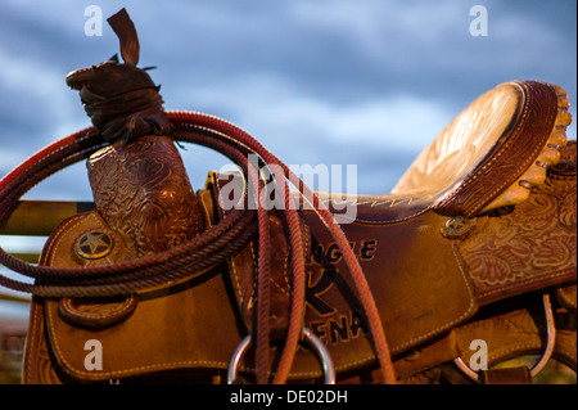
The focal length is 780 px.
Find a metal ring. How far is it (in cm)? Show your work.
Pixel: (308, 338)
Endpoints: (230, 360), (330, 356)
Apparent size = sqrt((330 - 230)^2 + (360 - 356)^2) = 100 px
Real size ≈ 9.2 cm
Distance from the camera = focal length * real size / apparent size = 780 * 9.2 / 100 = 71.8 cm
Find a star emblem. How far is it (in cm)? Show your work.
Pixel: (94, 246)
Endpoints: (76, 248), (112, 242)
Apparent size = sqrt((112 - 76)^2 + (248 - 242)^2) = 36 px
Real size ≈ 3.7 cm
Distance from the camera = focal length * real size / apparent size = 780 * 3.7 / 36 = 80.2 cm
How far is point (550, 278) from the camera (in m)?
0.755
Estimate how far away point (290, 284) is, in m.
0.749
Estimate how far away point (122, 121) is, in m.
0.831
